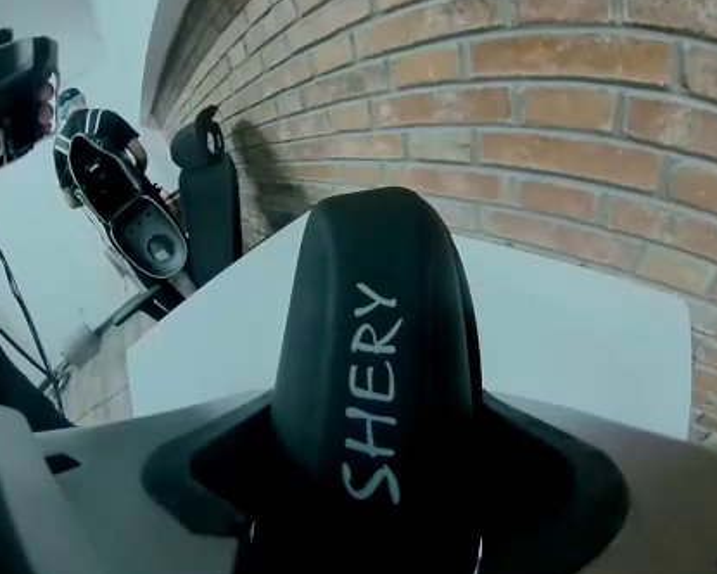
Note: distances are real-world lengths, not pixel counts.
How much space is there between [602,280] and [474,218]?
21.9cm

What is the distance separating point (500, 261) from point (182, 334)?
0.571 m

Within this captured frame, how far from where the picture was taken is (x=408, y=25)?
0.248 m

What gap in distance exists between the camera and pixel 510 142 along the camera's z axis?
0.277 meters

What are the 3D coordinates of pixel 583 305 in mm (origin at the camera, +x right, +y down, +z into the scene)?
(291, 29, 273)

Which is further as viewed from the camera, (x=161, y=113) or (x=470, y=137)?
(x=161, y=113)

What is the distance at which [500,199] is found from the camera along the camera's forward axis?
341mm

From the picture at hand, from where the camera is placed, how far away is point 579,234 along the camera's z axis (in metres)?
0.283

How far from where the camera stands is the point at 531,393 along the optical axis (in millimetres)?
230

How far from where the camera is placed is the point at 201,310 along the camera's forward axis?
48.3 cm

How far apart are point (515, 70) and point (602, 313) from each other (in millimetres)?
318

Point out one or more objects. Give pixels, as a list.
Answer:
- case [374, 395]

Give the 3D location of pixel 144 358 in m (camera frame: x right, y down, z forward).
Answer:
(-0.406, 0.141, 0.419)

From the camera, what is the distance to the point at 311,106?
0.479m

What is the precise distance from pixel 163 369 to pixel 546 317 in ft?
1.939

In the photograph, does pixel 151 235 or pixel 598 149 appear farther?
pixel 151 235

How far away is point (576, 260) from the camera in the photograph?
0.308 meters

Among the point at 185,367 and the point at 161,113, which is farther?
the point at 161,113
